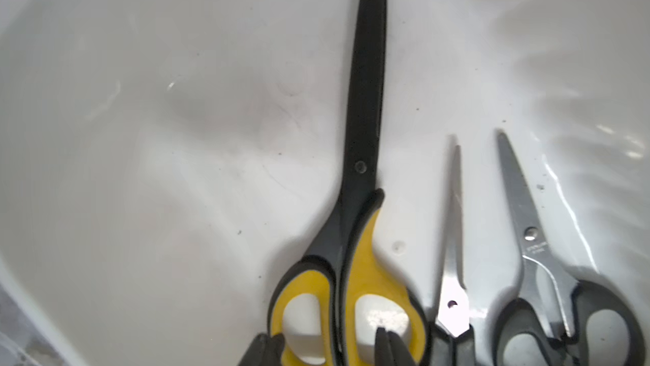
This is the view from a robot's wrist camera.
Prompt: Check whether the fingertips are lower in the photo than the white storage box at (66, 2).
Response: yes

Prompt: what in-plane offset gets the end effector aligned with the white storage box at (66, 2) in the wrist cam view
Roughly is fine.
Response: left by 6 centimeters, up by 8 centimeters

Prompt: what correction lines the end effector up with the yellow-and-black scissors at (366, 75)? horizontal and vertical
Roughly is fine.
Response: right by 1 centimeter, up by 5 centimeters

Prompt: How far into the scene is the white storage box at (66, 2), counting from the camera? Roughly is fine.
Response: 8 centimeters

